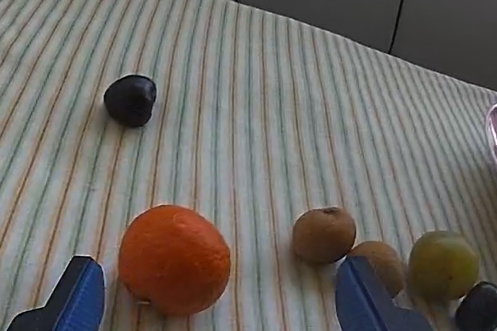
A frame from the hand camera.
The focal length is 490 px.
the orange @ (x=174, y=259) - width - 4 cm
